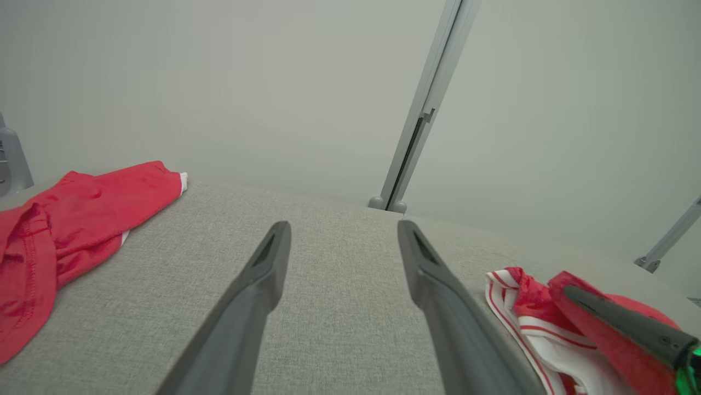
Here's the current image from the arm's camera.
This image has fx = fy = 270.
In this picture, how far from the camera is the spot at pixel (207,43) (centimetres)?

55 cm

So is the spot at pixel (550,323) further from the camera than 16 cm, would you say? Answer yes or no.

yes

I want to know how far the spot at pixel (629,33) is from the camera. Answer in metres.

0.58 m

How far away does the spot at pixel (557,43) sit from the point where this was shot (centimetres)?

59 cm

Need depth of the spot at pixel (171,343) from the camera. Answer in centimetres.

18 cm

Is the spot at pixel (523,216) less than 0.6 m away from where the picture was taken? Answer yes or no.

no

